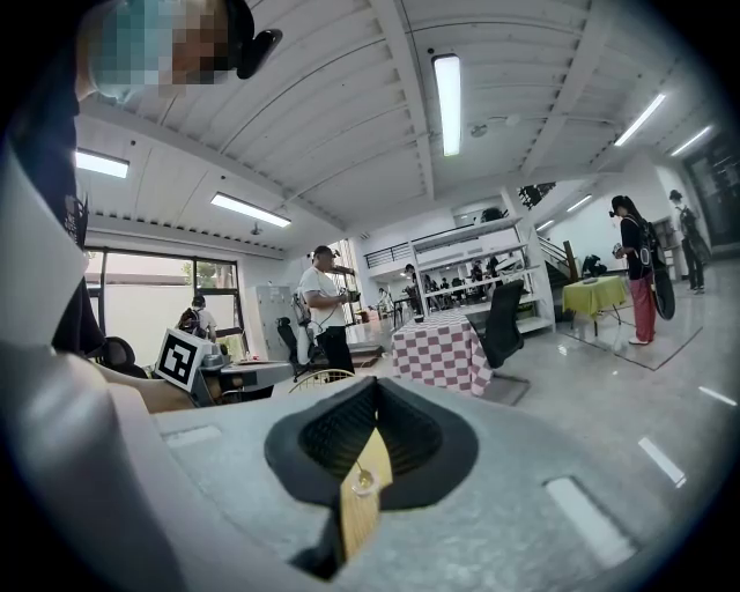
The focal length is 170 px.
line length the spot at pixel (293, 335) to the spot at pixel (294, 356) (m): 0.43
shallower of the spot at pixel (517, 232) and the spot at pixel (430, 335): spot at pixel (430, 335)
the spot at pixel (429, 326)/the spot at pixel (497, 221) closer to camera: spot at pixel (429, 326)
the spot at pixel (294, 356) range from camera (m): 2.88
